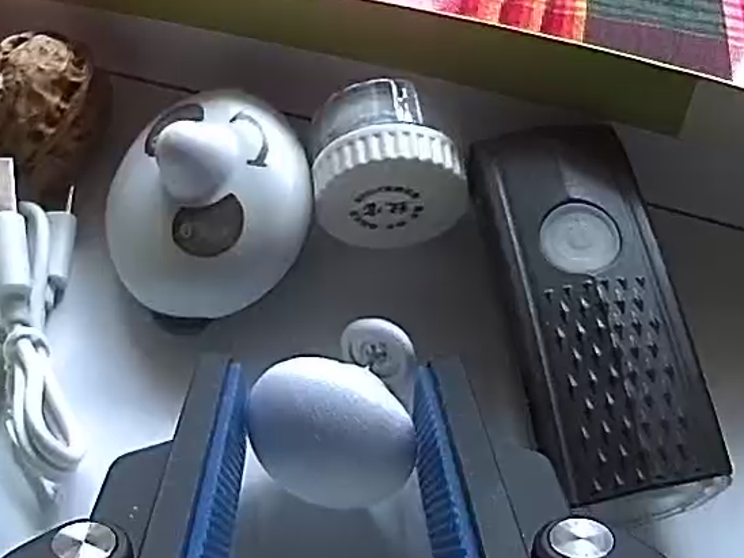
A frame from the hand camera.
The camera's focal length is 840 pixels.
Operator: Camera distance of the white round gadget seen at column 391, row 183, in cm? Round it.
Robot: approx. 13 cm
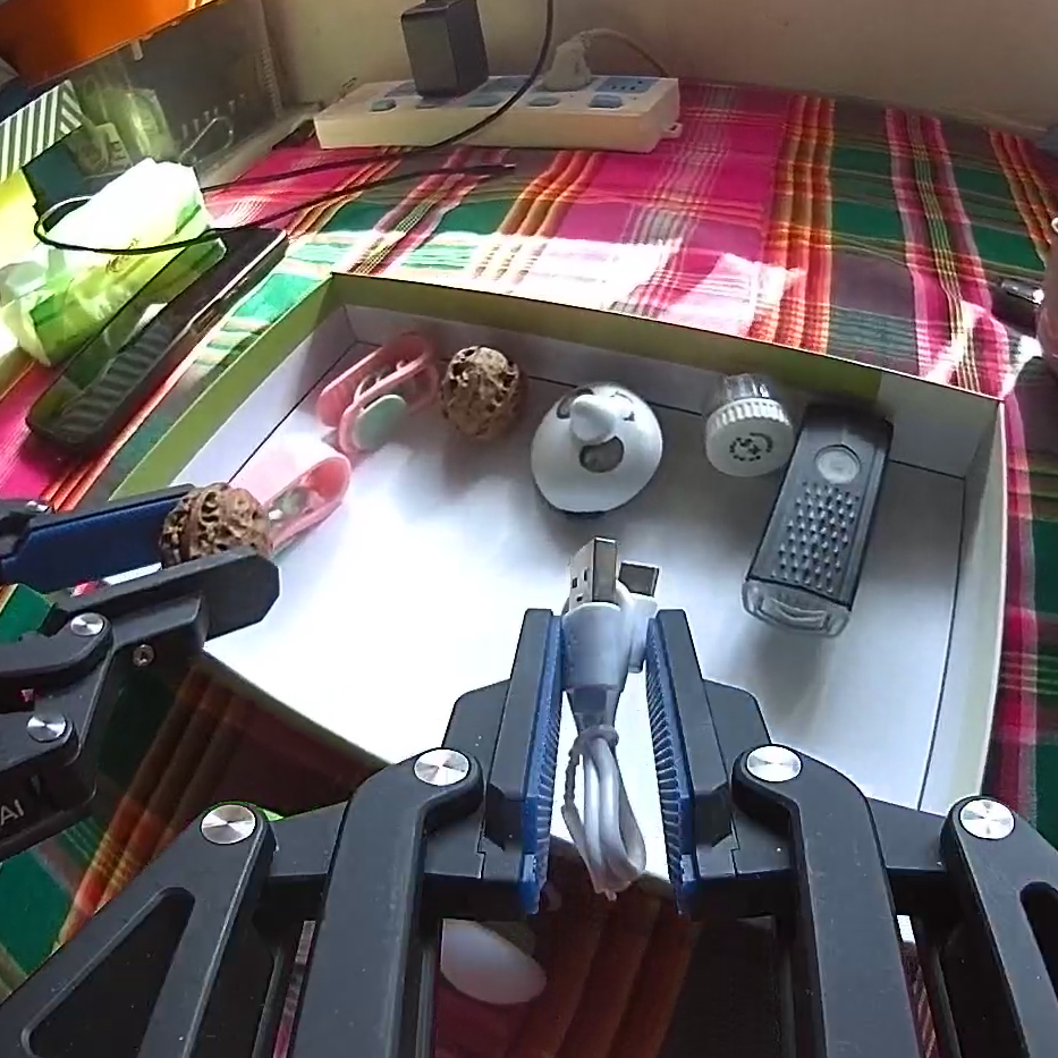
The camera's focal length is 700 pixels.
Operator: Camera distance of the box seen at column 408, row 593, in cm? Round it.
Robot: approx. 19 cm
